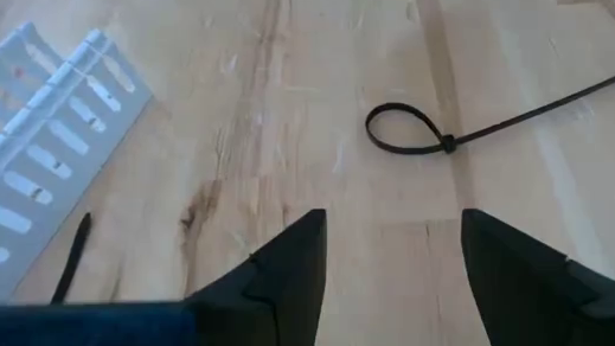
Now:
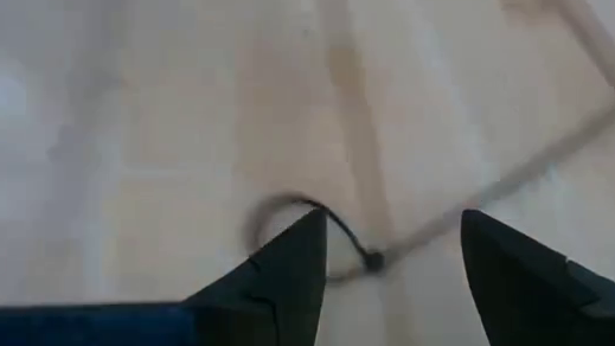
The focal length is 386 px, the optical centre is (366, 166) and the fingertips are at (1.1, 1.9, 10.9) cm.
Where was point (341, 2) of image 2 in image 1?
out of view
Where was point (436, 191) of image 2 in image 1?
[495, 108]
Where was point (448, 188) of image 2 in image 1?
[504, 108]
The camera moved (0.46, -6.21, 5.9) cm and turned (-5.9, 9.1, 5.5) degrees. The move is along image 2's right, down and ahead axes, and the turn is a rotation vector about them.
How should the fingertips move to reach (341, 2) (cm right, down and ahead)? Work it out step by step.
In image 1: out of view, so can't triangulate
Depth ≈ 17.8 cm
Right of the camera = (x - centre x) · depth / focal length = (341 - 366) · 17.8 / 386 = -1.2 cm
Down from the camera = (y - centre y) · depth / focal length = (2 - 166) · 17.8 / 386 = -7.6 cm
From the fingertips = (right, down, depth) - fingertips = (-1.2, -7.6, 17.8) - (1.1, 1.9, 10.9) = (-2.3, -9.5, 6.9) cm
Between the fingers? no
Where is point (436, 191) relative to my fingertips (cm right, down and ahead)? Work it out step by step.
In image 1: (495, 108)
Lens distortion: small
Corrected for the turn = (495, 108) rotated by (5.9, -9.1, -5.5) degrees = (424, 60)
Shift in y = 60 - 191 = -131 px
Pixels from centre = 60 - 166 = -106 px
Depth = (focal length · move down - pixels from centre · move ahead) / shift = (386 · (-6.21) - (-106) · 5.9) / (-131) = (-2397.06 - (-625.4)) / (-131) = -1771.66 / (-131) = 13.5 cm
Right of the camera = (x - centre x) · depth / focal length = (436 - 366) · 13.5 / 386 = 2.4 cm
Down from the camera = (y - centre y) · depth / focal length = (191 - 166) · 13.5 / 386 = 0.9 cm
From the fingertips = (right, down, depth) - fingertips = (2.4, 0.9, 13.5) - (1.1, 1.9, 10.9) = (1.3, -1.0, 2.6) cm
Between the fingers? no
